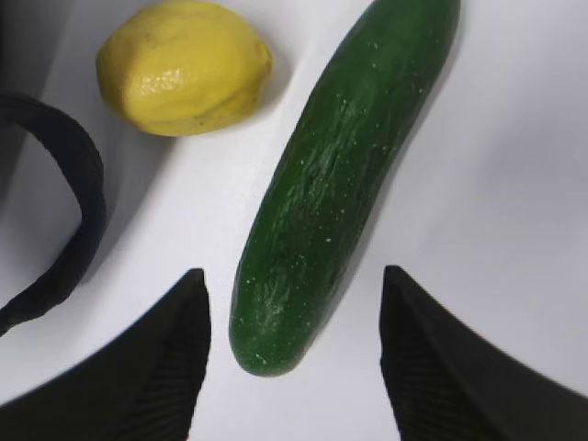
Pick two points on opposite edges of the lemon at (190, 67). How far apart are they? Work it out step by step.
True size ≈ 7.1 cm
Edges: (96, 67), (271, 67)
Size in pixels = 271 - 96 = 175 px
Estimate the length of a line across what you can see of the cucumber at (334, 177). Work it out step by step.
True size ≈ 4.0 cm
Edges: (283, 154), (376, 196)
Size in pixels = √((376 - 283)² + (196 - 154)²) = 102 px
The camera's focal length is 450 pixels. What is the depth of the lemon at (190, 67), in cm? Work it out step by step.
Depth = focal length × true size / size in pixels = 450 × 7.1 / 175 = 18.3 cm
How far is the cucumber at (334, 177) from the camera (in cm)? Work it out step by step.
Depth = focal length × true size / size in pixels = 450 × 4.0 / 102 = 17.6 cm
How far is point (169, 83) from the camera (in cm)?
17.6
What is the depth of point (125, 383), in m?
0.069
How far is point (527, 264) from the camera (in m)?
0.194
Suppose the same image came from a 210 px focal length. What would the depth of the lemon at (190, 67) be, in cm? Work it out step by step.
Depth = focal length × true size / size in pixels = 210 × 7.1 / 175 = 8.5 cm
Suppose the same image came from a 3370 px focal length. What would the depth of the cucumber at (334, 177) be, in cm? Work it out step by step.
Depth = focal length × true size / size in pixels = 3370 × 4.0 / 102 = 132.2 cm
